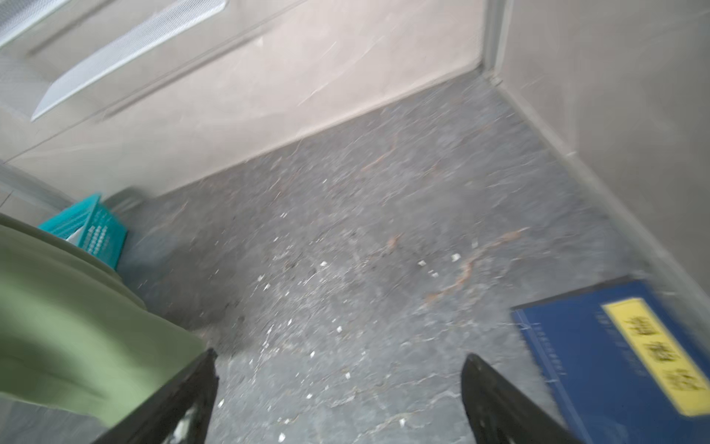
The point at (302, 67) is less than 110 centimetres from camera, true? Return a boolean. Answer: True
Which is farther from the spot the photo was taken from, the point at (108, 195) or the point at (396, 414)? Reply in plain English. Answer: That would be the point at (108, 195).
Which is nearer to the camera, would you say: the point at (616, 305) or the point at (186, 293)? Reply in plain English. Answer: Going with the point at (616, 305).
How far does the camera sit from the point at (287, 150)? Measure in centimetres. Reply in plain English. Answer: The camera is 62.0 centimetres from the point at (287, 150).
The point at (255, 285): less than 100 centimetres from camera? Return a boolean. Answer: True
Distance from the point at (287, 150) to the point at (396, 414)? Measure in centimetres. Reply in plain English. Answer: Straight line: 54.0 centimetres.
